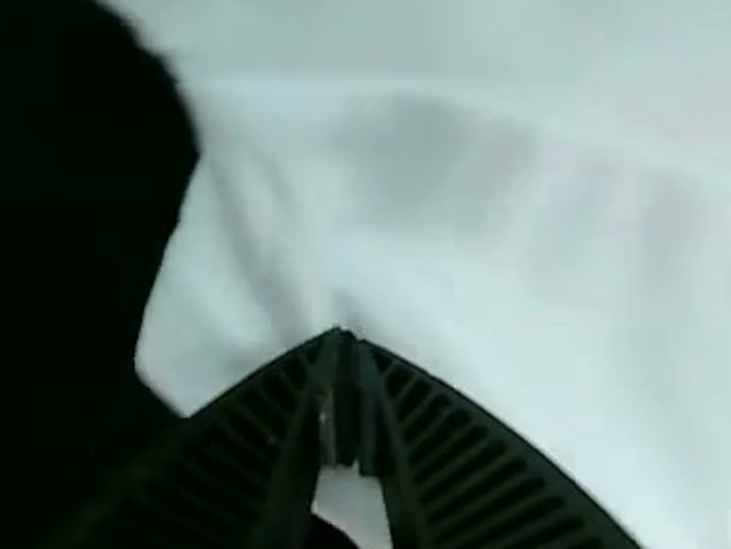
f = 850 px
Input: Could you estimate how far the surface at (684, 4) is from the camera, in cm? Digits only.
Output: 12.1
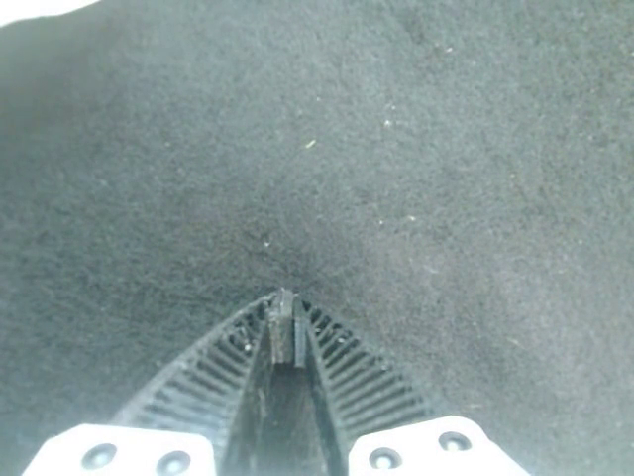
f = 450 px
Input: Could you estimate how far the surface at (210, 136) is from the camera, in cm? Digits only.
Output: 13.0
